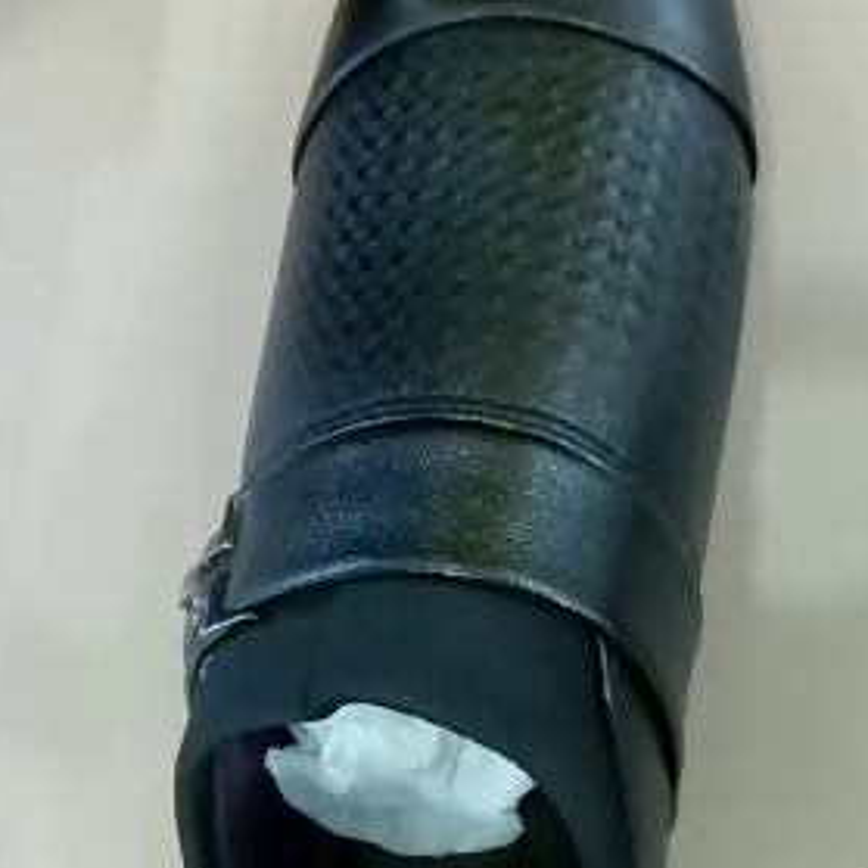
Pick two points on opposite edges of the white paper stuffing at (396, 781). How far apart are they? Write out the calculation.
True span: about 3.3 cm
Edges: (289, 746), (522, 823)
Span in pixels = sqrt((522 - 289)^2 + (823 - 746)^2) = 245 px
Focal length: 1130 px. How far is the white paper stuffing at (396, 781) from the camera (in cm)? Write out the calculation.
Distance = focal length * true span / span in pixels = 1130 * 3.3 / 245 = 15.2 cm
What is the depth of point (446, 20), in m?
0.168
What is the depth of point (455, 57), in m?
0.165
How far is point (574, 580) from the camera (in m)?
0.140
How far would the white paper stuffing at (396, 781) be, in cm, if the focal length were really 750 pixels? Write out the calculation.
Distance = focal length * true span / span in pixels = 750 * 3.3 / 245 = 10.1 cm
